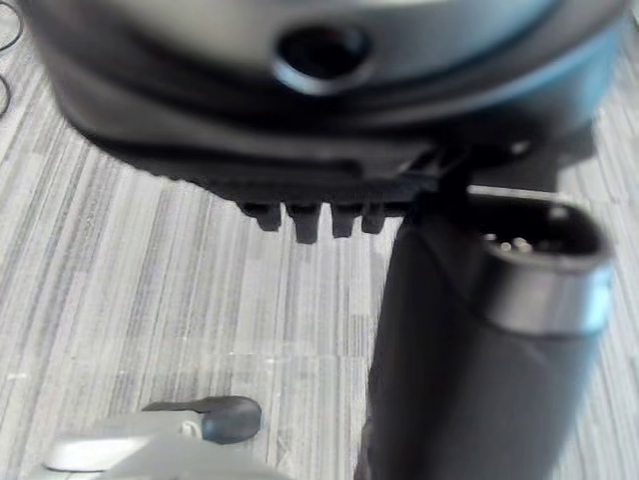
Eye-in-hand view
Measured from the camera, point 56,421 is 47 centimetres away.
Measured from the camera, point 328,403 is 55 centimetres away.
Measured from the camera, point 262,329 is 56 centimetres away.
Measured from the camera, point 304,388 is 55 centimetres away.
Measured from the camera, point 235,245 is 60 centimetres away.
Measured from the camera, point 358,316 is 61 centimetres away.
